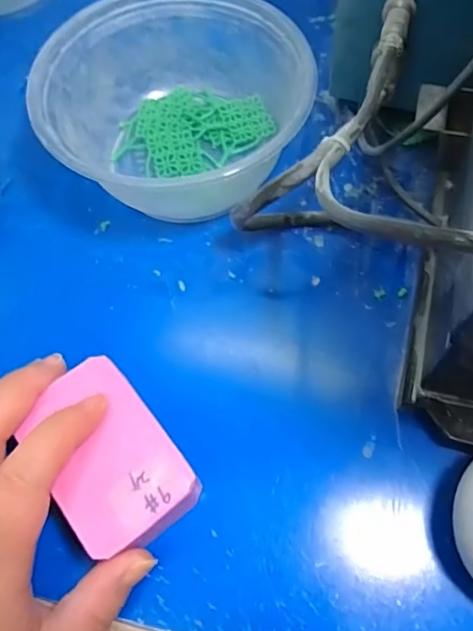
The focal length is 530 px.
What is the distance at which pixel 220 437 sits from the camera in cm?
23.9

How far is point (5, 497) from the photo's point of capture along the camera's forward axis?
0.186 m

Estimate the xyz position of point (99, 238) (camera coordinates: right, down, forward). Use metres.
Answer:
(-0.073, -0.042, 0.289)

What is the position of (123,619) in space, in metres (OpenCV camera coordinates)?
(-0.043, 0.116, 0.208)

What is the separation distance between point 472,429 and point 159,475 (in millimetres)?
130

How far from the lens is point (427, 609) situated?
202 millimetres

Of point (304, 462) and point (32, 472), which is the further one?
point (304, 462)

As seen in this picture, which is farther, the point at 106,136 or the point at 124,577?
the point at 106,136

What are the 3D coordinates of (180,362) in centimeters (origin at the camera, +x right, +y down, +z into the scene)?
(-2.7, 2.3, 25.6)

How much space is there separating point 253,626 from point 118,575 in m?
0.057

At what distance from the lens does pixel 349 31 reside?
26.0 cm

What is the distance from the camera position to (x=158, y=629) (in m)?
0.207

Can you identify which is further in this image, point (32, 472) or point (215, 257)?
point (215, 257)

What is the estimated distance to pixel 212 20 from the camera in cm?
28.9

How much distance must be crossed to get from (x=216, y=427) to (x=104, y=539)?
66 mm

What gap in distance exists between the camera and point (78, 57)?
281mm

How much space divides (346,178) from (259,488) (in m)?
0.174

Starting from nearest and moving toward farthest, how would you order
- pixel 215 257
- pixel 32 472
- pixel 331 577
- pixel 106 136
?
pixel 32 472, pixel 331 577, pixel 215 257, pixel 106 136

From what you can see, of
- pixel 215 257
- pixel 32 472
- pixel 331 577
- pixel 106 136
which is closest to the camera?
pixel 32 472

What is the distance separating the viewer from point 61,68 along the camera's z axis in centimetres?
27.2

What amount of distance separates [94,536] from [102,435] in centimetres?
3.6

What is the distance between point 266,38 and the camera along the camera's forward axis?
0.279 meters

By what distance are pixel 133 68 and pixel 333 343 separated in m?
0.197
